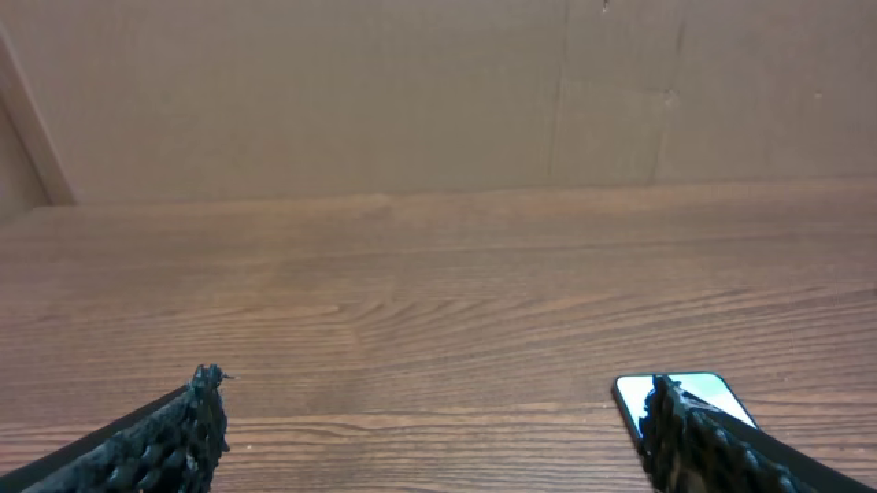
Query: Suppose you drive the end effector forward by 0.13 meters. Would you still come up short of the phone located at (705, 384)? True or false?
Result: true
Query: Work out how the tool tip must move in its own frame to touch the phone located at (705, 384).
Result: Move 182 millimeters to the right, 145 millimeters down and 160 millimeters forward.
